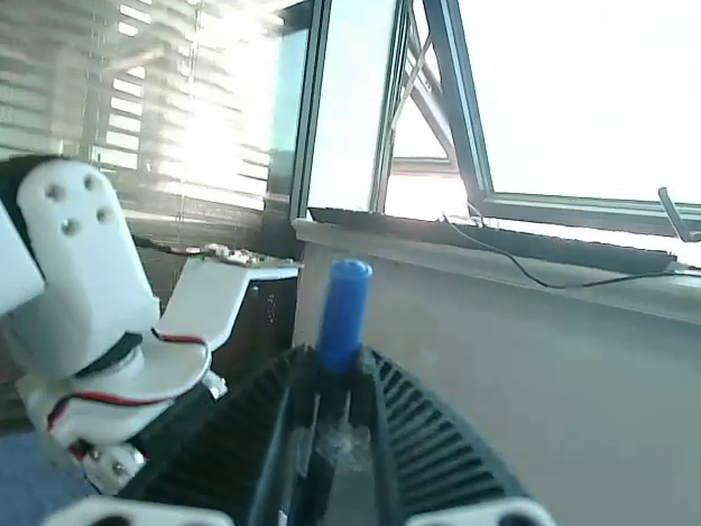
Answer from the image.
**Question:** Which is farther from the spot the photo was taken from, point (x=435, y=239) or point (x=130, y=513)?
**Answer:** point (x=435, y=239)

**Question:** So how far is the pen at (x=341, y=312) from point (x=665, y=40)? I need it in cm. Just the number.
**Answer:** 73.0

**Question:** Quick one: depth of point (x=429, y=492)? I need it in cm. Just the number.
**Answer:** 8.1

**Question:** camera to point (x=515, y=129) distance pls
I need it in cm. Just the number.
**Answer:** 84.3

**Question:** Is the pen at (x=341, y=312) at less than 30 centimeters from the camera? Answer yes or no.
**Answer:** Yes

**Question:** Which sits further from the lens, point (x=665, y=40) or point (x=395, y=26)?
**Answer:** point (x=395, y=26)

